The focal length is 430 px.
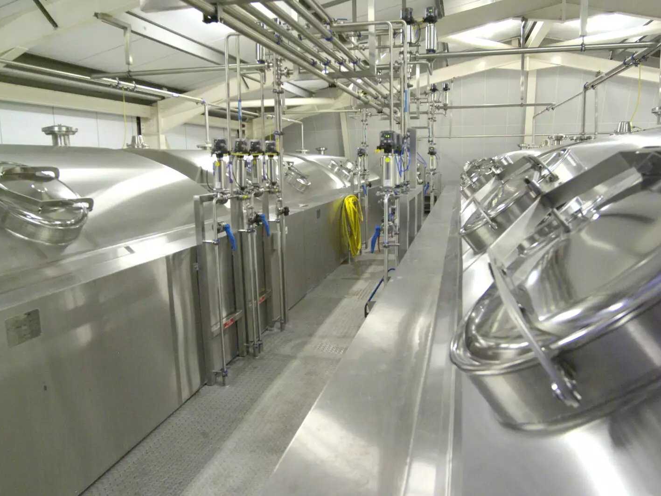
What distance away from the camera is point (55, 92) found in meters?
4.04

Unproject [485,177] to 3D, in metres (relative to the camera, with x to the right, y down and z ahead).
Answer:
(1.02, -0.46, 2.80)

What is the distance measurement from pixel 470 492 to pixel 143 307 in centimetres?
161

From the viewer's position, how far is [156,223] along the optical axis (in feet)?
7.13

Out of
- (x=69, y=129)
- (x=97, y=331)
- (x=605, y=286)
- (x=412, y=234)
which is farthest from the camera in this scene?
(x=412, y=234)

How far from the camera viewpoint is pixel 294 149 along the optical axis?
9459 mm

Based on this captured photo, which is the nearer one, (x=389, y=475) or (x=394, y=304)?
(x=389, y=475)

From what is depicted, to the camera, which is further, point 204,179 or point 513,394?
point 204,179

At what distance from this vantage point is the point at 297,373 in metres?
2.44

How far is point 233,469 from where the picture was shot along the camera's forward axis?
66.9 inches

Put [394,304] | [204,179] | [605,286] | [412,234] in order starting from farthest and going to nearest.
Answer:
1. [412,234]
2. [204,179]
3. [394,304]
4. [605,286]

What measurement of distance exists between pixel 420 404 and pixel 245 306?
201cm

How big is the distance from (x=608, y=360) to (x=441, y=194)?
469 cm

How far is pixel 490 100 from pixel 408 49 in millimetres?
5286

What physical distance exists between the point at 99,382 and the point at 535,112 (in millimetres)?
7651

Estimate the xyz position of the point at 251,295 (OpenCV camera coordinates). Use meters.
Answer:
(-0.48, 0.29, 2.65)

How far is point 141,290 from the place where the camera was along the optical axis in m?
1.77

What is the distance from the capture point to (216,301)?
7.63ft

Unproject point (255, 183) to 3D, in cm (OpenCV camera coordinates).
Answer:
(-47, -41, 276)

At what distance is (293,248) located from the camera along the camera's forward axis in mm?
3422

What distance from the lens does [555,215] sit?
0.98m

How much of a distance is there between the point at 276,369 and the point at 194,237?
877 millimetres
